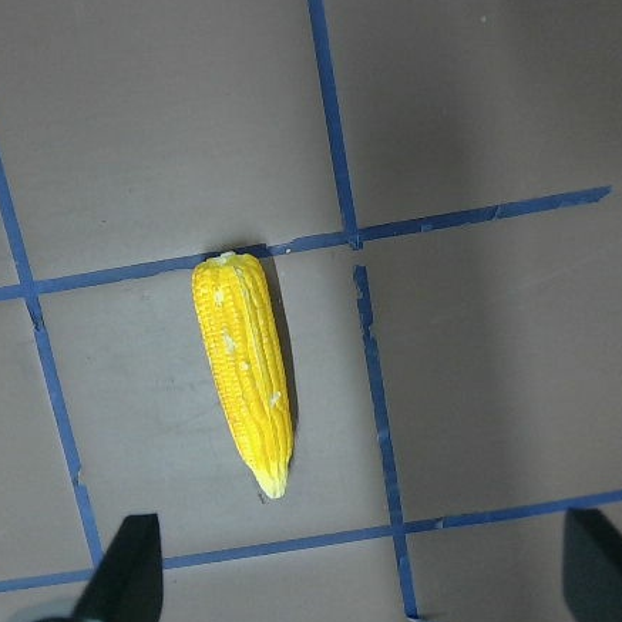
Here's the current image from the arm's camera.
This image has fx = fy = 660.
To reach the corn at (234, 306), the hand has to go left.
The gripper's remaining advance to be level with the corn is 280 millimeters.
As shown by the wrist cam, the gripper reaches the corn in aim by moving up.
